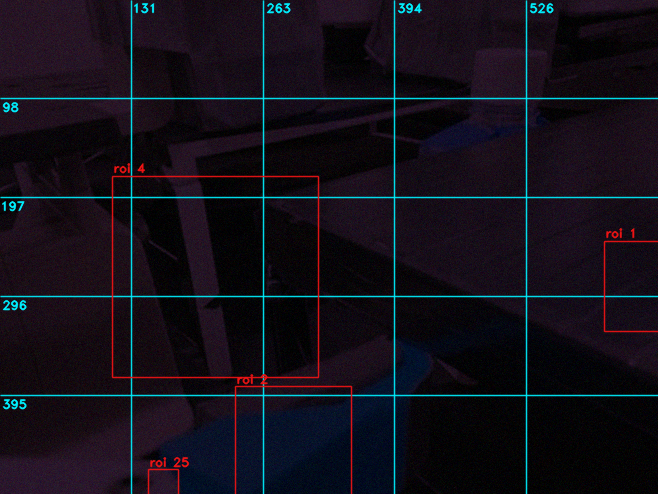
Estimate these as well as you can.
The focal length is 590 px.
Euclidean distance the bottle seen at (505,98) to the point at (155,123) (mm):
189
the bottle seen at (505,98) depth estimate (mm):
320
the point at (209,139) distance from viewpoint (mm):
329
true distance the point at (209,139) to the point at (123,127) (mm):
44
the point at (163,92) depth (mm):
319
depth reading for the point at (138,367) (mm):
317
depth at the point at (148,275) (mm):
308
